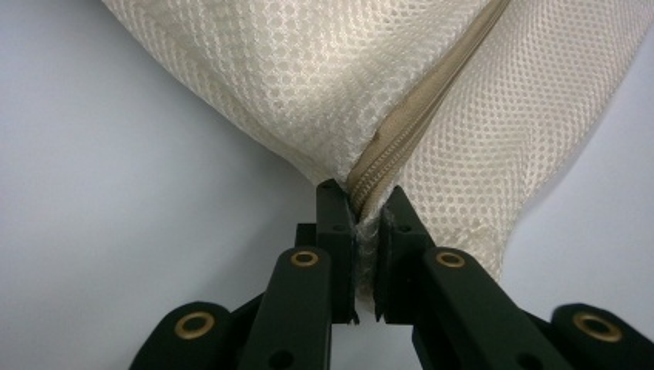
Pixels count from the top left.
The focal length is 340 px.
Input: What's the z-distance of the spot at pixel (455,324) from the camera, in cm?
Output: 5.5 cm
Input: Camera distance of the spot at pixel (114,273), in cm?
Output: 11.7 cm
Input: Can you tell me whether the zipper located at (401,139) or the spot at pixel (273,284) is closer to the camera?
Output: the spot at pixel (273,284)
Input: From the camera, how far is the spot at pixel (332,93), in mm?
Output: 103 mm
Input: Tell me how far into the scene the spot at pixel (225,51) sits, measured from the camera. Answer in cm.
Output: 9.8 cm
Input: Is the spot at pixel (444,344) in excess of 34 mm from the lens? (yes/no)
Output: yes
